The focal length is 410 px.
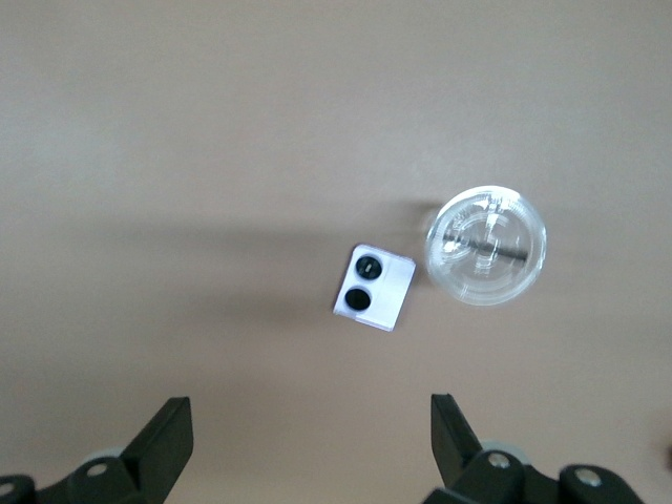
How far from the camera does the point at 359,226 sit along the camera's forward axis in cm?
48.1

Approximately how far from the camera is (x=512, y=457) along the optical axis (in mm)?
105

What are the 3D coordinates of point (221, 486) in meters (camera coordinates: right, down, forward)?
(-0.159, 0.315, 0.543)

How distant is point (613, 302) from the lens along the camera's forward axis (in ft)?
1.56

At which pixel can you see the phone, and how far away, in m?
[375,288], 0.476 m

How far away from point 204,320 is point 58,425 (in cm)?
26.0

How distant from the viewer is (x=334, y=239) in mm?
485

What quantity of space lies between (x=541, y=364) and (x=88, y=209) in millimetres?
586

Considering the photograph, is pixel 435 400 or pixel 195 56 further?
pixel 195 56

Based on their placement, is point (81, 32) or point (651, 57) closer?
point (651, 57)

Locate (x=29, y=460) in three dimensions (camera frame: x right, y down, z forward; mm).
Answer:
(-425, 285, 555)

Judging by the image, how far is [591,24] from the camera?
43.1 cm

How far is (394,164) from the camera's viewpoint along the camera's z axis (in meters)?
0.47

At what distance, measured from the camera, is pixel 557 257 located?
1.544ft

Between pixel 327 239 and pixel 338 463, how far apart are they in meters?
0.29

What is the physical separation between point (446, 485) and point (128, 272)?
0.49 meters

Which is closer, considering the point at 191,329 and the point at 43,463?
the point at 191,329

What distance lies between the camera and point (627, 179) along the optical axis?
17.82 inches
